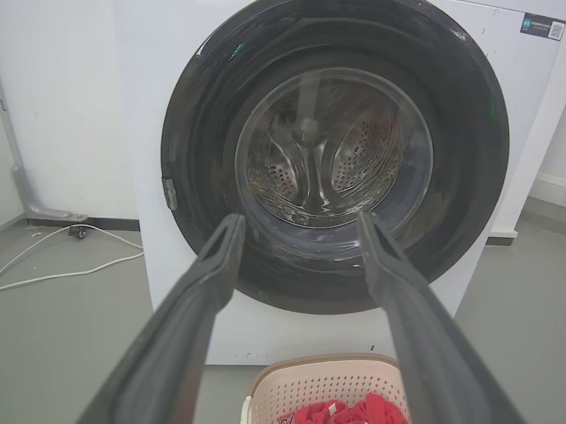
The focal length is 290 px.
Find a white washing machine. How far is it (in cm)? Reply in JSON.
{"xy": [344, 105], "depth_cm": 44.3}
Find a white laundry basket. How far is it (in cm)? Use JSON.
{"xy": [302, 381], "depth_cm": 53.6}
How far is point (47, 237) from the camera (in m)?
1.039
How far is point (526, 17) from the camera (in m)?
0.380
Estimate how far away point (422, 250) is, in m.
0.478
